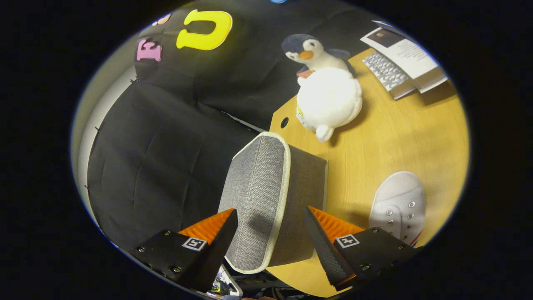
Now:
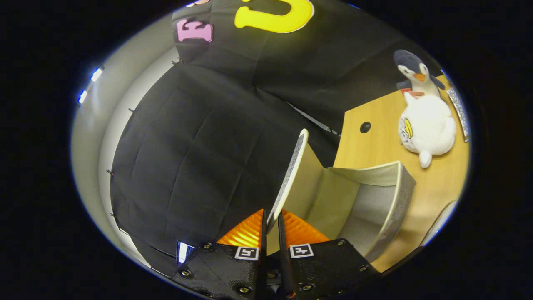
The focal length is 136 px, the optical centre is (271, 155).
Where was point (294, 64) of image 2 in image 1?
[221, 77]
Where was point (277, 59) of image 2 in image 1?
[208, 74]
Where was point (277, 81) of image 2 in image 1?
[211, 93]
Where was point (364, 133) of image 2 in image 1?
[283, 128]
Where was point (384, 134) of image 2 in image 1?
[297, 124]
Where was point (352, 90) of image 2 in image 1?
[274, 92]
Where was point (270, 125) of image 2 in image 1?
[209, 134]
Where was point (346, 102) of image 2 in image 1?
[272, 104]
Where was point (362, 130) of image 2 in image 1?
[282, 125]
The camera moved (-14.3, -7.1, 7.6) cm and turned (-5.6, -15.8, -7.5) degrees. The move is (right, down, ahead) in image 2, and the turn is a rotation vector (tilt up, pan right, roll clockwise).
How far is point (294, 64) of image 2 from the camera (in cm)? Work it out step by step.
In image 1: (221, 77)
Lens distortion: too large to triangulate
Depth ≈ 49.5 cm
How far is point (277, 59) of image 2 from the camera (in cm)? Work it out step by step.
In image 1: (208, 74)
Lens distortion: too large to triangulate
Depth ≈ 48.9 cm
